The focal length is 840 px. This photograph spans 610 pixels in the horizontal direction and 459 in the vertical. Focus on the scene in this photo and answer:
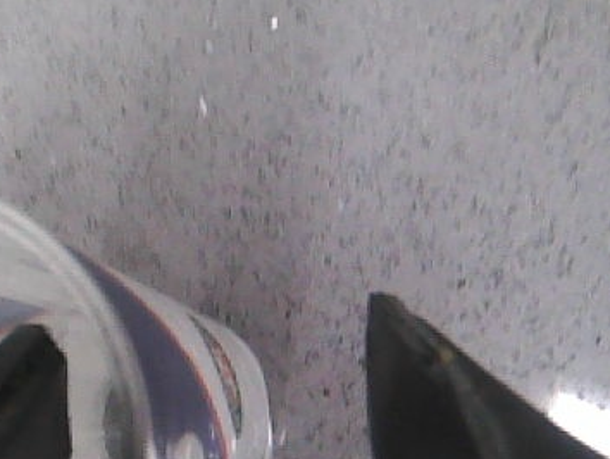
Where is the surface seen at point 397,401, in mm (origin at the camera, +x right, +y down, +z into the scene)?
(12, 23, 116)

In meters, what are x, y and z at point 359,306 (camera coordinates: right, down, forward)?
(0.019, 0.027, 0.307)

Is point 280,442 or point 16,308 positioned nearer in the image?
point 16,308

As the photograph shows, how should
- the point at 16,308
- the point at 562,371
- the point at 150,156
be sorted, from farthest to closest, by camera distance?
the point at 150,156, the point at 562,371, the point at 16,308

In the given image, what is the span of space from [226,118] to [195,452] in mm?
190

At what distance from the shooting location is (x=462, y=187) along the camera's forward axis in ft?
1.03

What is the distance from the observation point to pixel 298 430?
300mm

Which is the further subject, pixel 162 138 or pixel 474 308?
pixel 162 138

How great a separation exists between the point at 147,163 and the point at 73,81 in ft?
0.16

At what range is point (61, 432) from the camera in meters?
0.11

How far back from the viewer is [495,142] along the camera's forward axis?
31.6 centimetres

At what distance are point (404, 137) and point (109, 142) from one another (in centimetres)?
11.4

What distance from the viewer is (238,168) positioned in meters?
0.32

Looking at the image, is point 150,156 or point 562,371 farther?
point 150,156

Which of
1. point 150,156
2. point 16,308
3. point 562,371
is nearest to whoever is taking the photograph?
point 16,308

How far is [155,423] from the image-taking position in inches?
4.95

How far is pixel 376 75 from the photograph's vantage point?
324 millimetres

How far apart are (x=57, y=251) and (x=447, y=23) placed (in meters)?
0.23

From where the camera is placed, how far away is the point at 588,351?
29.9cm

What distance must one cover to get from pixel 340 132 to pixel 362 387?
9.3 centimetres

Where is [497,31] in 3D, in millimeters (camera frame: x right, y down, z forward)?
(71, -74, 324)

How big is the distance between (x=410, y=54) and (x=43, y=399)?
0.816 feet

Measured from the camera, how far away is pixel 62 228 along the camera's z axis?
32.1 cm
